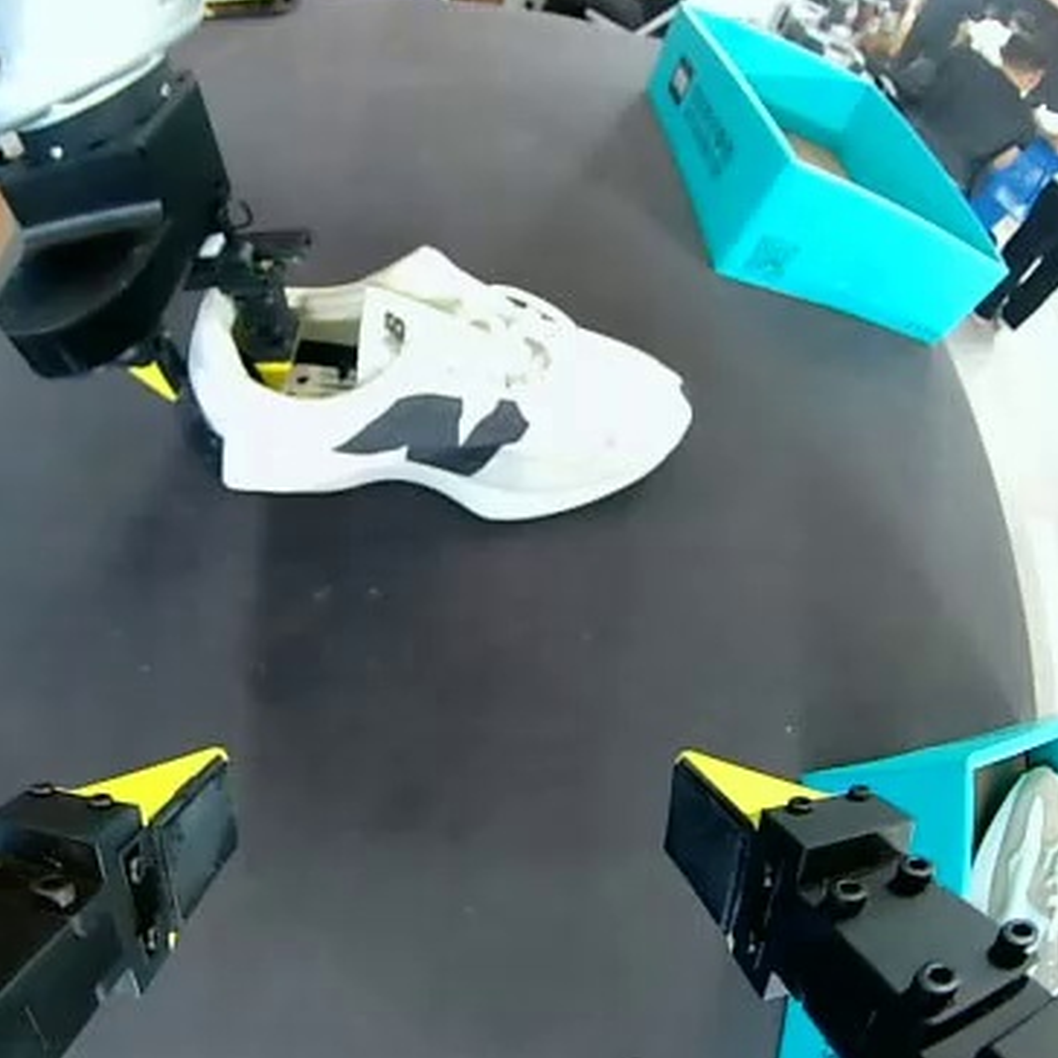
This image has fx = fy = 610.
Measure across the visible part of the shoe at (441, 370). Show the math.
Physical size ≈ 12.3 cm
Edge pixels: (428, 485), (453, 266)
Size in the image = √((453 - 428)² + (485 - 266)²) = 220 px
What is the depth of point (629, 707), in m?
0.332
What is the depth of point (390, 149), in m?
0.479
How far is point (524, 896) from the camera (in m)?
0.289
